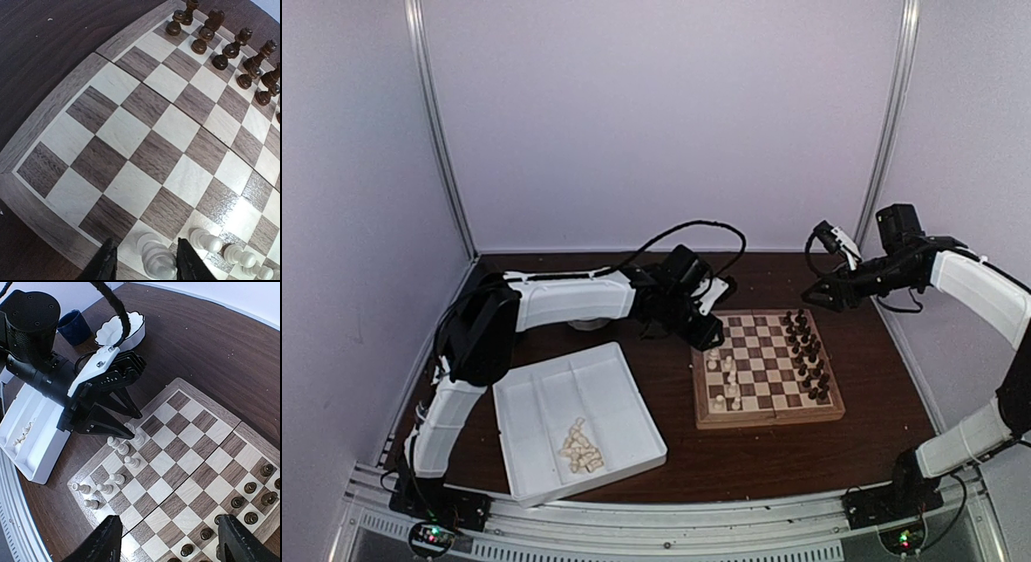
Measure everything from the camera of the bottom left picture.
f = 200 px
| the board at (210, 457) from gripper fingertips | 195mm |
